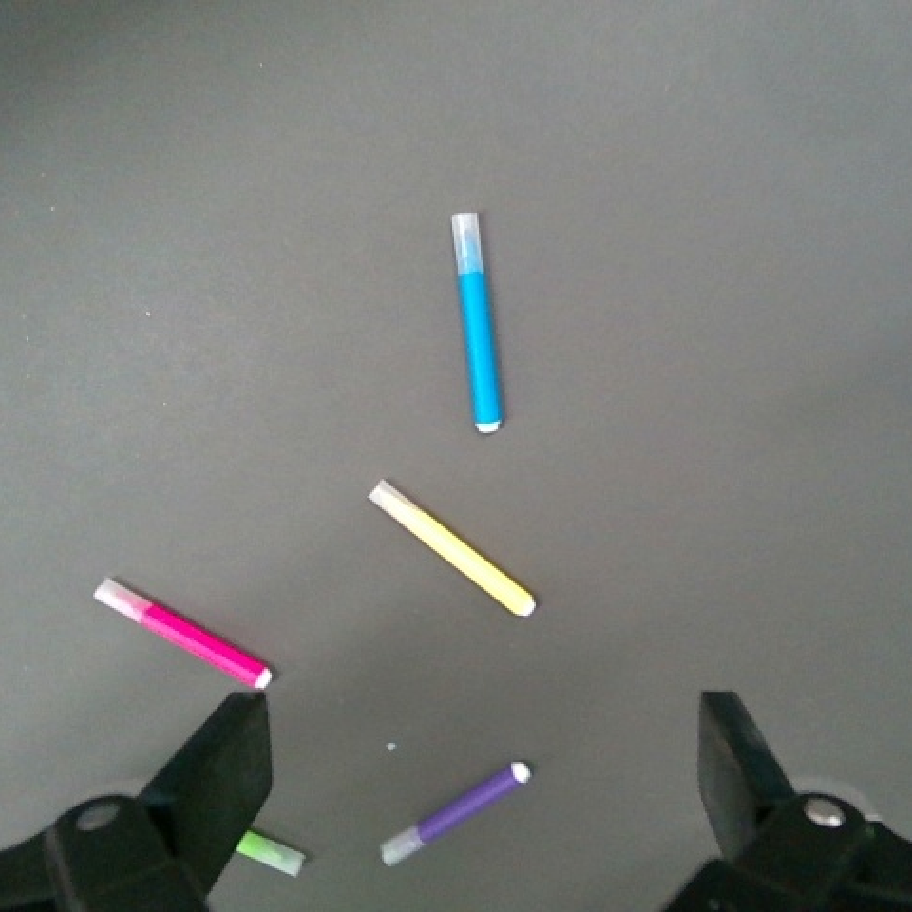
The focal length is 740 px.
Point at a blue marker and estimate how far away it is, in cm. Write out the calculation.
Location: (472, 285)
Edge pixels: (464, 213), (490, 431)
Size in pixels = sqrt((490 - 464)**2 + (431 - 213)**2) = 220 px
Real size ~ 13.2 cm
Depth = focal length * real size / size in pixels = 740 * 13.2 / 220 = 44.4 cm
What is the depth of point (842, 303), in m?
0.444
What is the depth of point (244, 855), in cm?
56.4
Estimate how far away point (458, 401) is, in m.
0.469
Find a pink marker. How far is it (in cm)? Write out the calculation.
Location: (135, 607)
Edge pixels: (98, 586), (269, 681)
Size in pixels = sqrt((269 - 98)**2 + (681 - 586)**2) = 196 px
Real size ~ 13.6 cm
Depth = focal length * real size / size in pixels = 740 * 13.6 / 196 = 51.3 cm
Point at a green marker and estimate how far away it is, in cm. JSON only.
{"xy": [266, 850], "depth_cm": 55.6}
